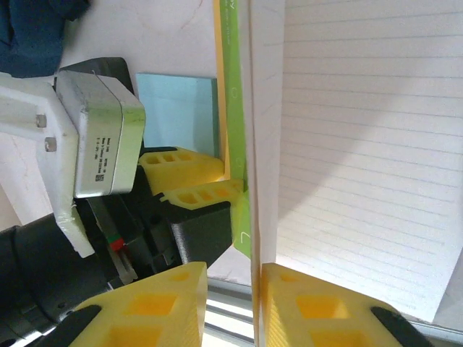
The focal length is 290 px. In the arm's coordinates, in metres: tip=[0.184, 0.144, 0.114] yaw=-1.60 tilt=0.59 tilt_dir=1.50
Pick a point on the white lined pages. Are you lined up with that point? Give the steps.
White lined pages: at (362, 144)
Where the gripper would land: (328, 168)
Error right in the image ≈ 0.016 m
Error up in the image ≈ 0.018 m
Image right, in the arm's axes = (cos(yaw), sin(yaw)) = (cos(-1.60), sin(-1.60)) = (-0.029, -1.000)
Image up, in the arm's axes = (-sin(yaw), cos(yaw)) = (1.000, -0.029)
Move = error right * image right + error up * image up = 0.016 * (-0.029, -1.000) + 0.018 * (1.000, -0.029) = (0.018, -0.017) m
Target = tip + move = (0.184, 0.144) + (0.018, -0.017) = (0.202, 0.127) m
Distance to move = sqrt(0.018^2 + (-0.017)^2) = 0.025 m
Lined up (within 0.02 m)? 0.025 >= 0.02, so no
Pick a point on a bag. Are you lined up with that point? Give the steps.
Bag: at (28, 29)
Where the gripper would land: (328, 168)
Error right in the image ≈ -0.242 m
Error up in the image ≈ 0.078 m
Image right, in the arm's axes = (cos(yaw), sin(yaw)) = (cos(-1.60), sin(-1.60)) = (-0.029, -1.000)
Image up, in the arm's axes = (-sin(yaw), cos(yaw)) = (1.000, -0.029)
Move = error right * image right + error up * image up = -0.242 * (-0.029, -1.000) + 0.078 * (1.000, -0.029) = (0.085, 0.240) m
Target = tip + move = (0.184, 0.144) + (0.085, 0.240) = (0.269, 0.384) m
Distance to move = sqrt(0.085^2 + 0.240^2) = 0.255 m
Lined up (within 0.02 m)? 0.255 >= 0.02, so no
